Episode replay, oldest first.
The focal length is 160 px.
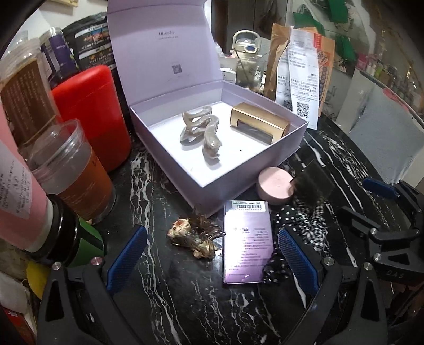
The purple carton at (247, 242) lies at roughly 6 inches from the camera.
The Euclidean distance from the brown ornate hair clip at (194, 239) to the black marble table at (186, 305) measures 3 inches.
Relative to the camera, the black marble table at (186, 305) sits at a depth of 5 inches.
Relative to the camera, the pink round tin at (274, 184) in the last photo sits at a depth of 7 inches.
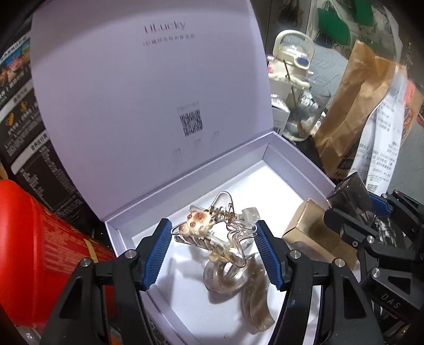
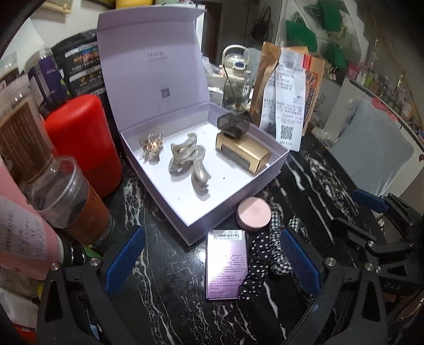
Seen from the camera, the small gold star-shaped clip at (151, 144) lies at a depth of 11 inches.
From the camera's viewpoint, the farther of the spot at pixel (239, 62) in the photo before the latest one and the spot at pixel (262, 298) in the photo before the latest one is the spot at pixel (239, 62) in the photo before the latest one.
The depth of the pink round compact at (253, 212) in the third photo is 9 inches.
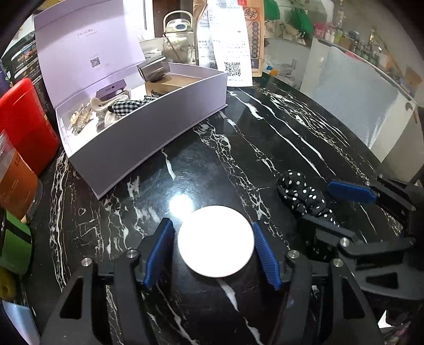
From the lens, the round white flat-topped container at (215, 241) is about 4 inches away.
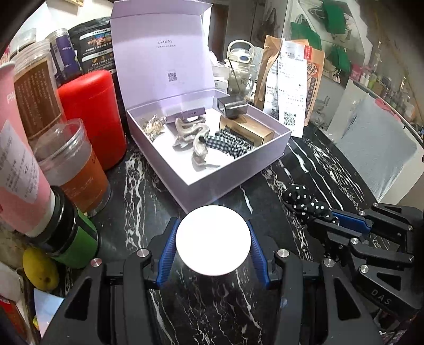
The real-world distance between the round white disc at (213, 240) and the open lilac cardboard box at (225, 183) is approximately 4 inches.
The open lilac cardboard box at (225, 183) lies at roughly 8 inches from the camera.
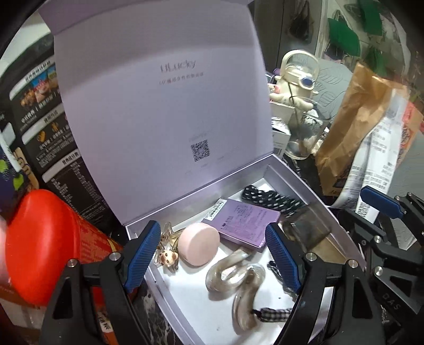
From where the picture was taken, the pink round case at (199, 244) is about 6 inches away.
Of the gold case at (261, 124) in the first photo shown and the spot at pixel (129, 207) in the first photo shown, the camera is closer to the spot at pixel (129, 207) in the first photo shown.
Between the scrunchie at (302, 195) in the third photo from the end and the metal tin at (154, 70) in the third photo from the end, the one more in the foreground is the scrunchie.
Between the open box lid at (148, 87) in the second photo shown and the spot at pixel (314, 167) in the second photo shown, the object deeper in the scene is the spot at pixel (314, 167) in the second photo shown.
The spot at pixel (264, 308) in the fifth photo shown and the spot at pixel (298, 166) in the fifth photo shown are 10 inches apart.
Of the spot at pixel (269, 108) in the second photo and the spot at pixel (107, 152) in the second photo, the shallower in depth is the spot at pixel (107, 152) in the second photo.
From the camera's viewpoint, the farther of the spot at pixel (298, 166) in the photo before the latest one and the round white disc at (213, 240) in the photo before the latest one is the spot at pixel (298, 166) in the photo before the latest one.
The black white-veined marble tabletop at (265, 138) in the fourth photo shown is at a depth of 8 inches.
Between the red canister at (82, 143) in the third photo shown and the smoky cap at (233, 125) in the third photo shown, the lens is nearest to the red canister.
